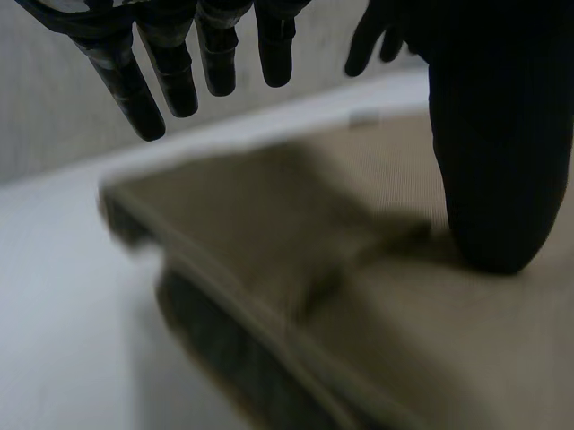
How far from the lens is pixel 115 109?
0.596 metres

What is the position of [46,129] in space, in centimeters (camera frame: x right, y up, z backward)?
(-38.4, 14.1, -55.4)

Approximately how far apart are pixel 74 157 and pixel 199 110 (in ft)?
0.755

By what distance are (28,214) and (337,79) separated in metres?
0.662

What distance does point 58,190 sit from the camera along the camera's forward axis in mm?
584

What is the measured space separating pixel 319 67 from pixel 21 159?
0.593 metres

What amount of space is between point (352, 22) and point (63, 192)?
2.258 feet

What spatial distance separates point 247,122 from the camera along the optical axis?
0.725 meters

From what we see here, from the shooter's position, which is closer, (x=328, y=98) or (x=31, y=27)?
(x=31, y=27)

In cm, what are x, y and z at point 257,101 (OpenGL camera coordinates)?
(-6.2, 24.0, -72.4)

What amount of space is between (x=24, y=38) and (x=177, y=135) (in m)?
0.256

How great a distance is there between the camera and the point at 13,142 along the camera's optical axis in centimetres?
53.8

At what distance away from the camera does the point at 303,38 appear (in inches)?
29.06

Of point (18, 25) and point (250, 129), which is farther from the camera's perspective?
point (250, 129)

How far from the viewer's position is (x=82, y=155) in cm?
58.9

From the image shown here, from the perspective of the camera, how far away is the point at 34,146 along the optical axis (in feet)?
1.812

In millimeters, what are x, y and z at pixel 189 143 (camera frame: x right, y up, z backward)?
(-189, 143, -677)

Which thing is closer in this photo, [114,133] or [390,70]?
[114,133]

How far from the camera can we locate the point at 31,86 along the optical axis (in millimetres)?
530

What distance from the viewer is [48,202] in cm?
56.0

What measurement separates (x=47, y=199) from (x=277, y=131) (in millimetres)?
448
